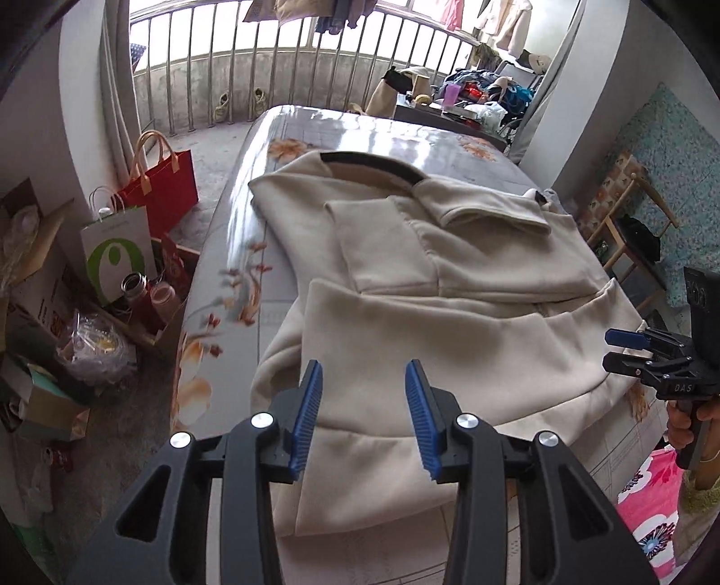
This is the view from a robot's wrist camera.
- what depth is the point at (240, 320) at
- I'd estimate 0.179 m.
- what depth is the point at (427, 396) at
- I'd estimate 0.093 m.
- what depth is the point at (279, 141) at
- I'd estimate 0.358 m.
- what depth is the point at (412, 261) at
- I'd estimate 0.215 m.
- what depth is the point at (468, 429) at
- I'd estimate 0.072 m.
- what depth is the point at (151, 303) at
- I'd estimate 0.523 m.
